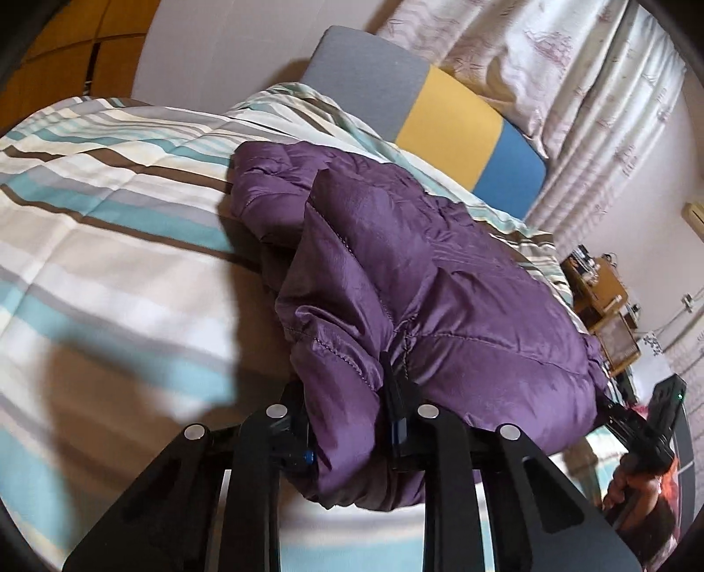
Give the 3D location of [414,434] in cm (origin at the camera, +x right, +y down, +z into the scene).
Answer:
(1.9, 4.4, 7.5)

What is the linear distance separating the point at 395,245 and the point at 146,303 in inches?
5.26

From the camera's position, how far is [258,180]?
0.604ft

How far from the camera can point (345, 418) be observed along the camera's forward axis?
0.267 ft

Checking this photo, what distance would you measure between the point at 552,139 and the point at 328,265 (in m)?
1.346

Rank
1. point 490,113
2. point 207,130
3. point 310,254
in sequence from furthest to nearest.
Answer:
point 490,113 → point 207,130 → point 310,254

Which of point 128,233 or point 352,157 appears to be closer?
point 128,233

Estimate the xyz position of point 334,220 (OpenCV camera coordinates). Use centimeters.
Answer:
(-0.8, -3.3, 12.1)

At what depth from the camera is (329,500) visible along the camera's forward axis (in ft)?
0.245

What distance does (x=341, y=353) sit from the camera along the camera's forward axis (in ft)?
0.331

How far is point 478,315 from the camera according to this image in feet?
0.510

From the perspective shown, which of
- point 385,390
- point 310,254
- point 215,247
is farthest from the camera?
point 215,247

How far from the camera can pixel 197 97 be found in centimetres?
83.3

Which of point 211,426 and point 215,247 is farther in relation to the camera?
point 215,247

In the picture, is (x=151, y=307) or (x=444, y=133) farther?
(x=444, y=133)

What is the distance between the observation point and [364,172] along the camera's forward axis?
0.308 metres

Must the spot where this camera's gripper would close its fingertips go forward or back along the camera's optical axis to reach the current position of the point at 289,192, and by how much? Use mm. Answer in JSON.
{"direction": "forward", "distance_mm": 57}

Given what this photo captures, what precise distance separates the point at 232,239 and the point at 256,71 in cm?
112.9

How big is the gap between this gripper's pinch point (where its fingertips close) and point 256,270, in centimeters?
8.5

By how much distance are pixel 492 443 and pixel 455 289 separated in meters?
0.109

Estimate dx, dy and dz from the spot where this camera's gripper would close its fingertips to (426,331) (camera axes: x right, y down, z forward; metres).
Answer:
(0.039, -0.015, 0.008)

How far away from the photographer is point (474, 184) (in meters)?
0.901

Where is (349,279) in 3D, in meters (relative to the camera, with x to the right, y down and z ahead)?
(-0.001, -0.006, 0.112)

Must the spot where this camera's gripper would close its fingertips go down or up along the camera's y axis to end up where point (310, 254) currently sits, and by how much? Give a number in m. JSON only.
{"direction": "up", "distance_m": 0.052}

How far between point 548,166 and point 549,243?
40.7cm

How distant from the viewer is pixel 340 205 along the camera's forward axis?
120 millimetres

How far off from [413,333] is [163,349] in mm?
126
